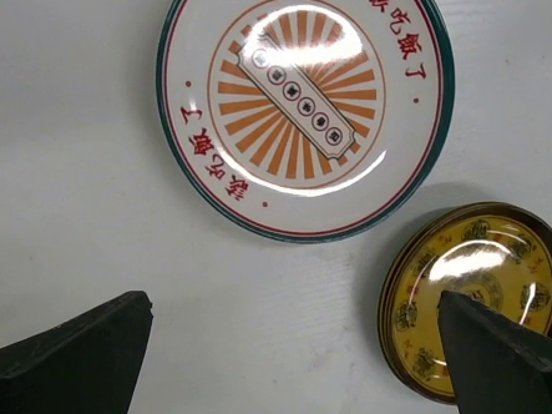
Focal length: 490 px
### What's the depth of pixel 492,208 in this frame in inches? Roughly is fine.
In this image, the depth of pixel 492,208 is roughly 13 in.

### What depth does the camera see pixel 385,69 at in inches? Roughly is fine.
Pixel 385,69 sits 12 in from the camera.

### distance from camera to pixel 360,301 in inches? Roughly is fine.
The distance between the lens and pixel 360,301 is 13 in.

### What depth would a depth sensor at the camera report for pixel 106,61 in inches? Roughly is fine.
In camera coordinates, pixel 106,61 has a depth of 11 in.

